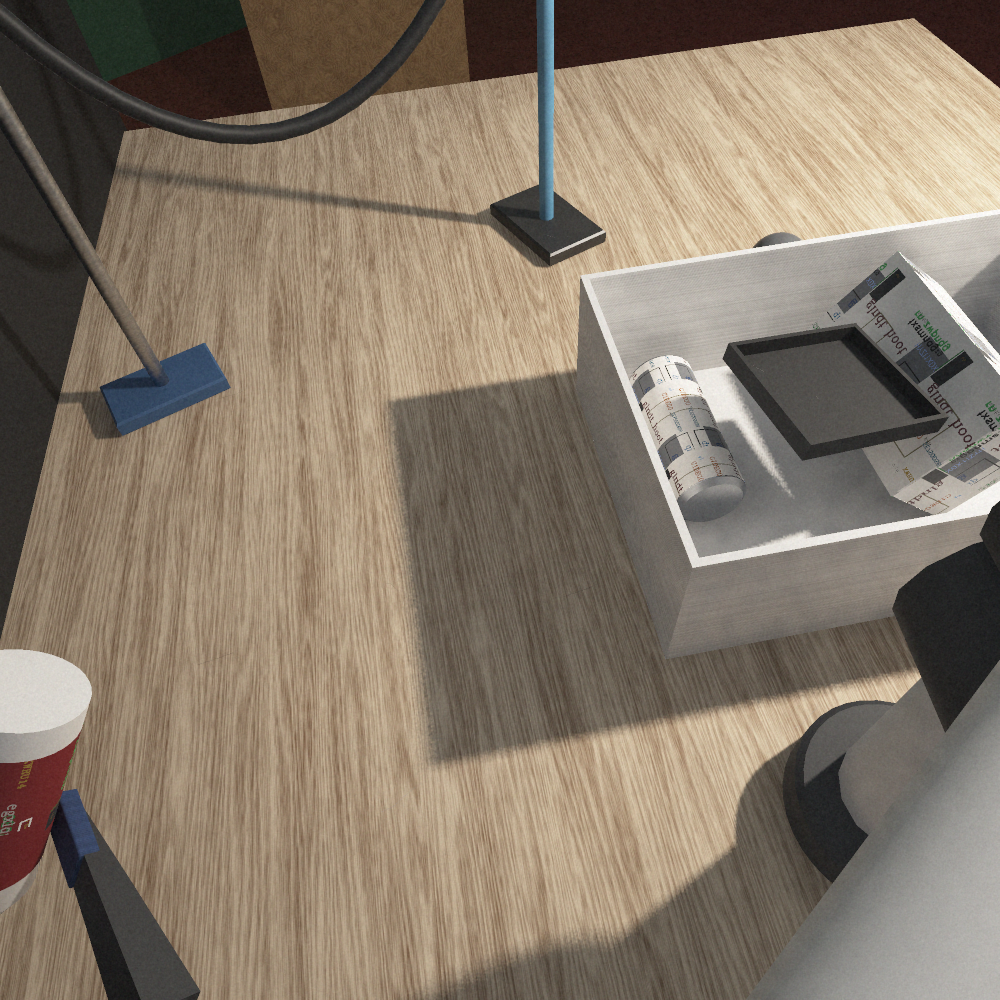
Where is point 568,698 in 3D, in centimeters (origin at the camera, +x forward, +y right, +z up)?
(49.0, 4.5, -13.1)

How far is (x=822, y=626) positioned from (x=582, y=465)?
0.21 metres

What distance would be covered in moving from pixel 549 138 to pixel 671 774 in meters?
0.57

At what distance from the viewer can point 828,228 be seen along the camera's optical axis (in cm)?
77.0

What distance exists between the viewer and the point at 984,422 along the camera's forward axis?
0.48m

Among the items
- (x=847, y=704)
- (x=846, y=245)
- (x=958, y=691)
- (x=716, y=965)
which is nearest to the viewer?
(x=958, y=691)

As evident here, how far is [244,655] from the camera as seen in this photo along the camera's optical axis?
521 mm

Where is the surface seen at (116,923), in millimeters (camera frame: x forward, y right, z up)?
(306, -158, -174)

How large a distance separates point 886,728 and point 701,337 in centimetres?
36.2

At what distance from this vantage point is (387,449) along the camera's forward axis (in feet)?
2.05

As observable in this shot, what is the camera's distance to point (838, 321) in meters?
0.58

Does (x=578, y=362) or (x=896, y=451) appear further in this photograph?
(x=578, y=362)

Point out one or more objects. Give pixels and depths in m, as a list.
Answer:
- can [687, 439]: 0.543 m
- tray [832, 390]: 0.514 m

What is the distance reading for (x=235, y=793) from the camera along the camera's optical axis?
0.47 metres

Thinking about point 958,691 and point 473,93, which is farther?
point 473,93

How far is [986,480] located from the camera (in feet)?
1.71

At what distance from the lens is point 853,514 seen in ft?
1.83

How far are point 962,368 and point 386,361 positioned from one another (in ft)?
1.50
